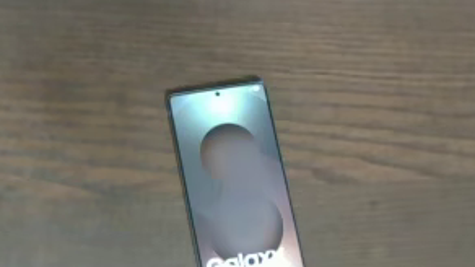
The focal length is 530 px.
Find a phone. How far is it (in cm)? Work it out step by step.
Location: (223, 127)
Edges: (186, 205), (286, 183)
Size in pixels = √((286 - 186)² + (205 - 183)²) = 102 px
Physical size ≈ 7.6 cm
Distance = focal length · physical size / size in pixels = 530 · 7.6 / 102 = 39.5 cm
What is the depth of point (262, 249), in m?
0.381
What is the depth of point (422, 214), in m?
0.419
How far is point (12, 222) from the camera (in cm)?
36.1
